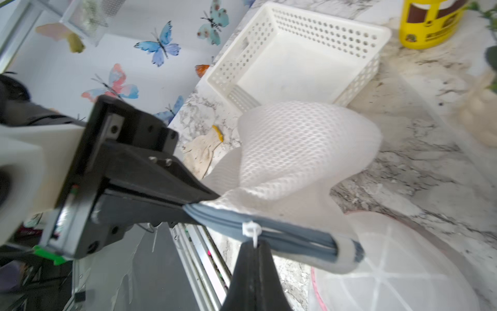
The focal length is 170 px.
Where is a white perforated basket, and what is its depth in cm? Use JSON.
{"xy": [299, 54], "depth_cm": 44.1}
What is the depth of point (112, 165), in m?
0.101
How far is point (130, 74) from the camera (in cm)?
59.2
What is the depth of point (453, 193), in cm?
23.2
